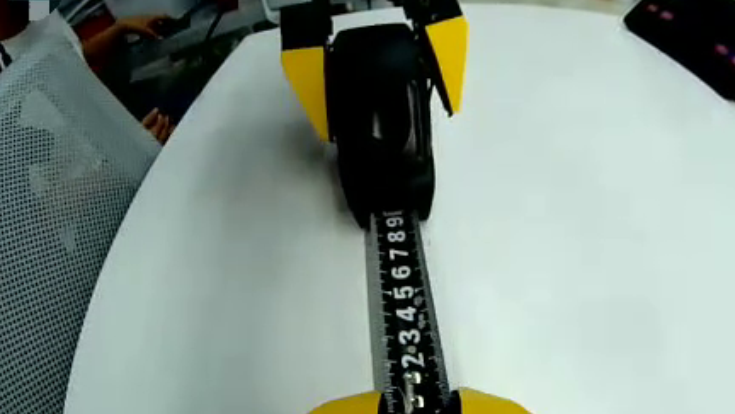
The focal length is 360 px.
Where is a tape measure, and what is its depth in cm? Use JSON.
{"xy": [409, 363], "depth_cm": 12.4}
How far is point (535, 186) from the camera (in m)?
0.20
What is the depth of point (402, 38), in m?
0.15
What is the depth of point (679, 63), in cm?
33.8
